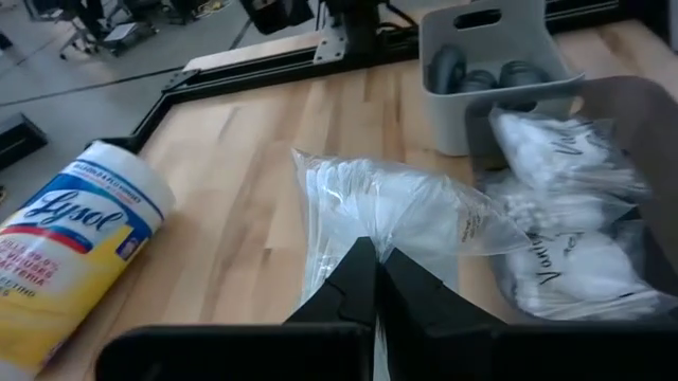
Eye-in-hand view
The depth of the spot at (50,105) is 3.282 metres.
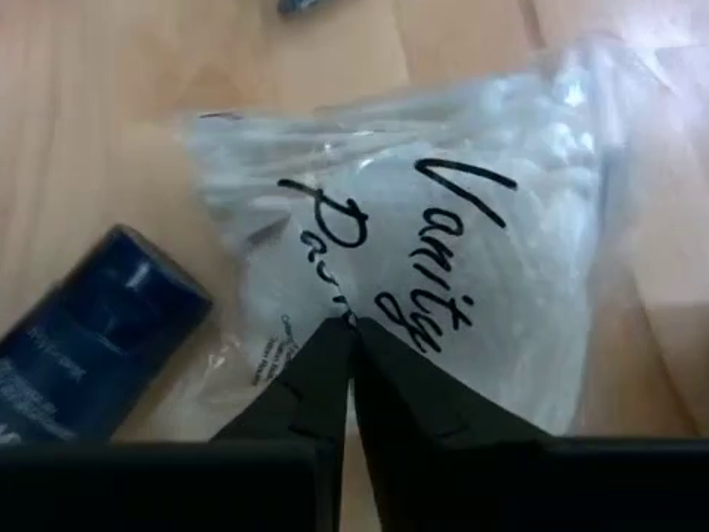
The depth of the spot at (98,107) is 0.132 metres.
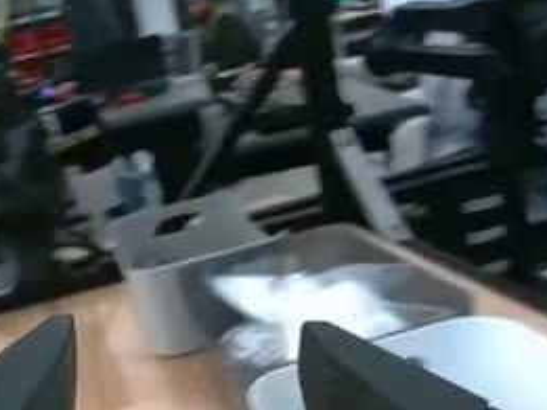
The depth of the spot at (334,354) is 0.095 metres.
